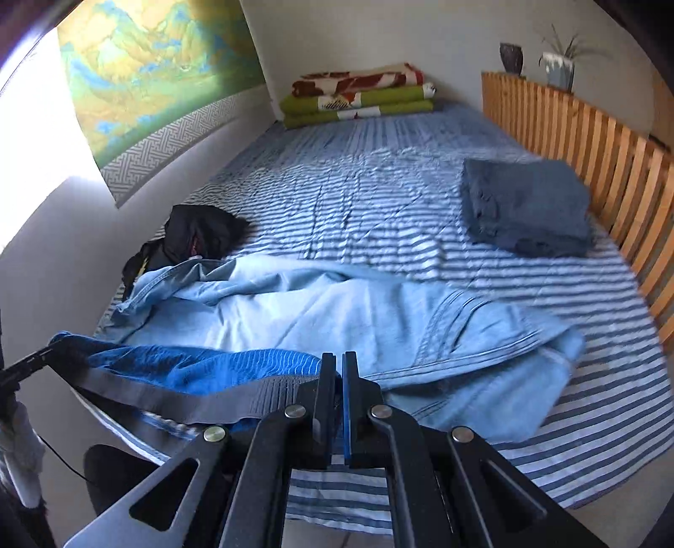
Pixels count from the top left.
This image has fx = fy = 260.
**Question:** Where in the image can you see the striped bed sheet?
**Answer:** column 358, row 190

**Question:** Could you tell me how far apart the spot at pixel column 300, row 474 and the spot at pixel column 124, row 316 really are? A rough figure will do.
**Answer:** about 52 centimetres

**Question:** Find a folded dark blue garment and give the pixel.
**Answer:** column 527, row 207

**Question:** what's the real distance the spot at pixel column 115, row 311 to the spot at pixel column 477, row 153
A rough figure will do.
**Answer:** about 108 centimetres

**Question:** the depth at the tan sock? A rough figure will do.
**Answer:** I can't answer that: there isn't a tan sock in the photo.

